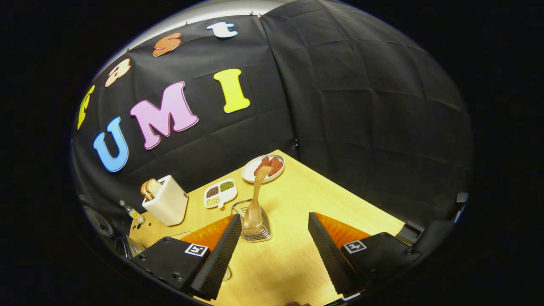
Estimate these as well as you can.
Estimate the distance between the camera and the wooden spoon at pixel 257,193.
28.1 cm

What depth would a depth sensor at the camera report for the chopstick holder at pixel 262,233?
26.6 cm

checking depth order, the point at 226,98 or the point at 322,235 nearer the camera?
the point at 322,235

